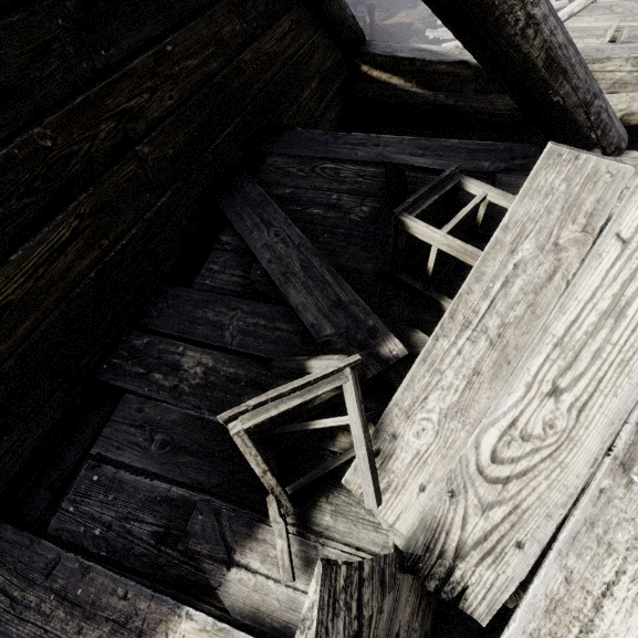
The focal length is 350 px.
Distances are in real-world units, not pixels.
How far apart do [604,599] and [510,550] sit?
0.26 metres

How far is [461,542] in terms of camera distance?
1.28 m

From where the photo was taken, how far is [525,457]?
1269 mm

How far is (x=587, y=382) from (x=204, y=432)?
1.84m

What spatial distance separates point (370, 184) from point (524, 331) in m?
1.96

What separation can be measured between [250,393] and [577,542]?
1599mm

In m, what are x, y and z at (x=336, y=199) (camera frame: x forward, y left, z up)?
(2.90, -0.15, 0.98)

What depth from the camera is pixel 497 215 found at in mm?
2463

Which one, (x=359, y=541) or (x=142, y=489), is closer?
(x=359, y=541)

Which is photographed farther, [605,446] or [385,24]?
[385,24]

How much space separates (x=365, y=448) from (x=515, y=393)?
2.07ft

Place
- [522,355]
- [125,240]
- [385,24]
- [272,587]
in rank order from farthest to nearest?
[385,24] > [125,240] > [272,587] > [522,355]

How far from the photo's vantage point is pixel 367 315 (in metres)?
2.08

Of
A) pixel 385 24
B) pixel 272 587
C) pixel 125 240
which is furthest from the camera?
pixel 385 24

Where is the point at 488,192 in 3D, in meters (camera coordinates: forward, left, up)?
(2.02, -0.98, 0.73)

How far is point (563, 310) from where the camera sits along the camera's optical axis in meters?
1.36

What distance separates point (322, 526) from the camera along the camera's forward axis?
5.61 feet

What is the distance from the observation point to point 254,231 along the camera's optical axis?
267cm

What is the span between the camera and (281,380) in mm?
2101

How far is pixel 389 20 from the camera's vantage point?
94.2 feet

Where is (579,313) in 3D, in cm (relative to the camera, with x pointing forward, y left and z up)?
(133, -100, 2)

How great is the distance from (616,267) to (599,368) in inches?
15.8

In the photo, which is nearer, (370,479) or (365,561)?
(365,561)
